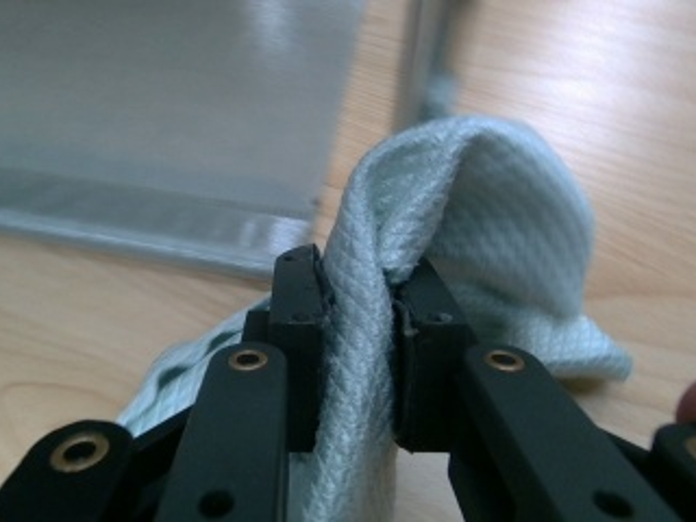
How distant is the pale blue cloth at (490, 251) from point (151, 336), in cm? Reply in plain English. Looks like 10.1 centimetres.
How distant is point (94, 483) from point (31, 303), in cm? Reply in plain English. Looks like 12.1 centimetres.
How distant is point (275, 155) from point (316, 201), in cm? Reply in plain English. Looks like 2.8 centimetres.
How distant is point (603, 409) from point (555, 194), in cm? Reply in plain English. Looks like 6.3 centimetres.
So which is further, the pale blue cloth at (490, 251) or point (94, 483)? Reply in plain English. It's the pale blue cloth at (490, 251).
